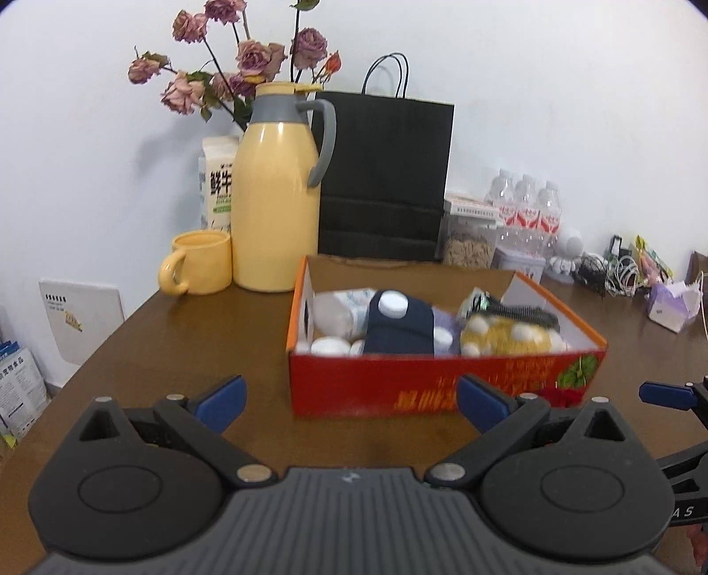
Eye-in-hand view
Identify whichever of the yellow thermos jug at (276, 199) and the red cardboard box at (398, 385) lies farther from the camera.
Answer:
The yellow thermos jug.
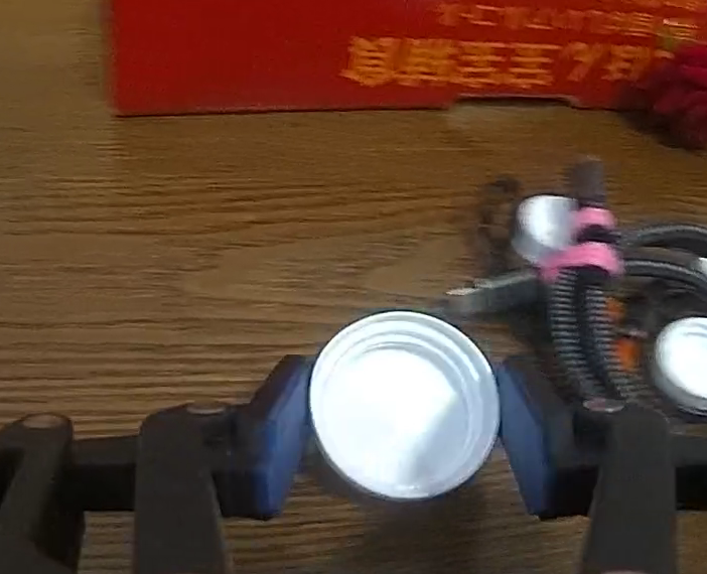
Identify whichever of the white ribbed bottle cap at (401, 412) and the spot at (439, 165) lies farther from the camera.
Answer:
The spot at (439, 165).
